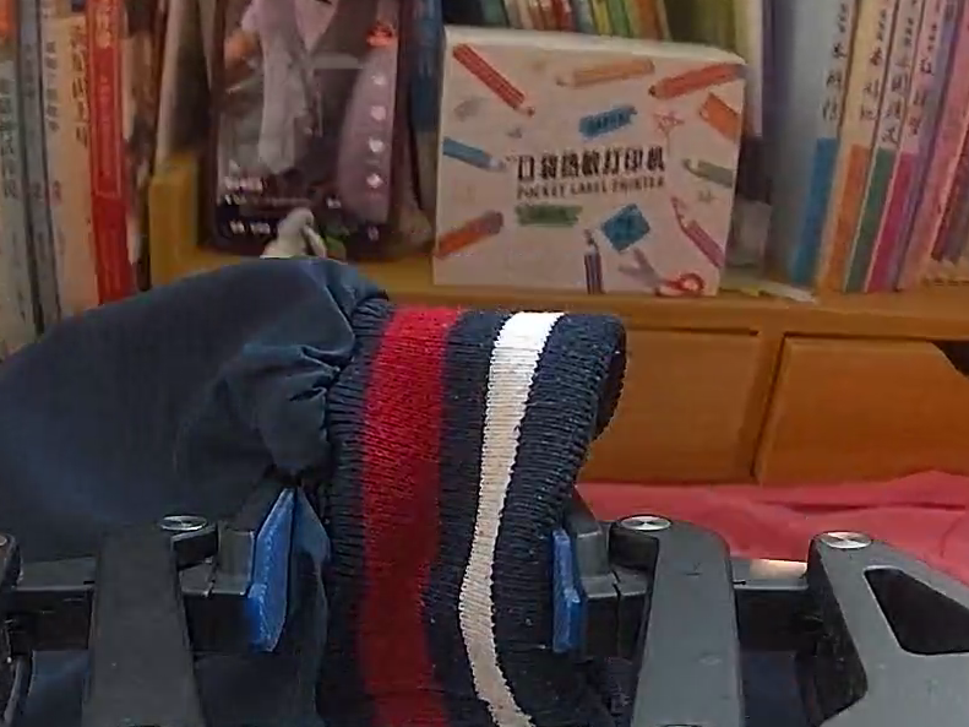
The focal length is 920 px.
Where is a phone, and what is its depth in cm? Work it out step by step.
Pixel: (311, 133)
Endpoints: (215, 51), (401, 58)
Apparent size = √((401 - 215)² + (58 - 51)²) = 186 px
Real size ≈ 7.3 cm
Distance from the camera = focal length · real size / apparent size = 920 · 7.3 / 186 = 36.1 cm
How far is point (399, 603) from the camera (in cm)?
11.8
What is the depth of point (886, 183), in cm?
35.5
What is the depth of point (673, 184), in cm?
33.5
